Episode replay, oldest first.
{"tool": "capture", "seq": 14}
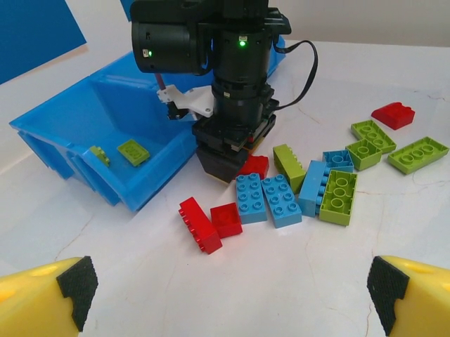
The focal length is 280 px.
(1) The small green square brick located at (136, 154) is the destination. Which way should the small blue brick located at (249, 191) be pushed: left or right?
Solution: left
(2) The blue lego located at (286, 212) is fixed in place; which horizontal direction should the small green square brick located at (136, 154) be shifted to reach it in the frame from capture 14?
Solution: right
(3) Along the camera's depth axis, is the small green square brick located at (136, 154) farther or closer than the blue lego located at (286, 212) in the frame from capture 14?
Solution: farther
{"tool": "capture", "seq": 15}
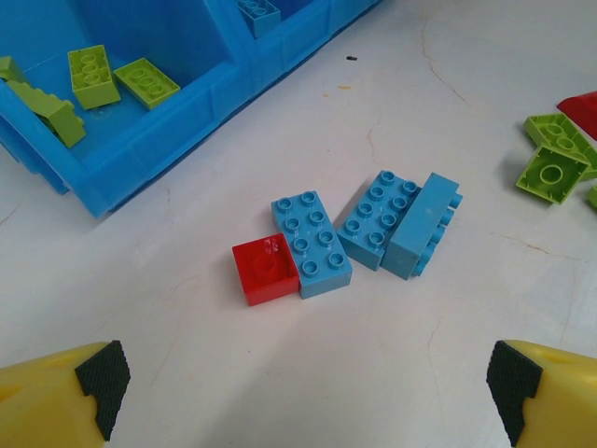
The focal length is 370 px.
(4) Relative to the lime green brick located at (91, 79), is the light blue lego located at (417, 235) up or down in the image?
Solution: down
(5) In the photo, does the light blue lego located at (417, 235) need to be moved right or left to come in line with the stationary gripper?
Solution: left
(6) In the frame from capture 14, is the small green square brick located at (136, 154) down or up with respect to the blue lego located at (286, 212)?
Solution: up
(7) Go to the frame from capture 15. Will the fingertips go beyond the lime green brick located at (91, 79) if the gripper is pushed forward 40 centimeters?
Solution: yes
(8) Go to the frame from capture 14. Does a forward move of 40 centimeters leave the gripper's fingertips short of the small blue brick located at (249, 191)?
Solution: no
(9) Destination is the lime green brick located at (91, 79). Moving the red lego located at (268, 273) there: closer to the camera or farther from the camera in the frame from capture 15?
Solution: farther
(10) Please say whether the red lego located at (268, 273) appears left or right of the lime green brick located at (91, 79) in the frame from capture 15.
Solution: right
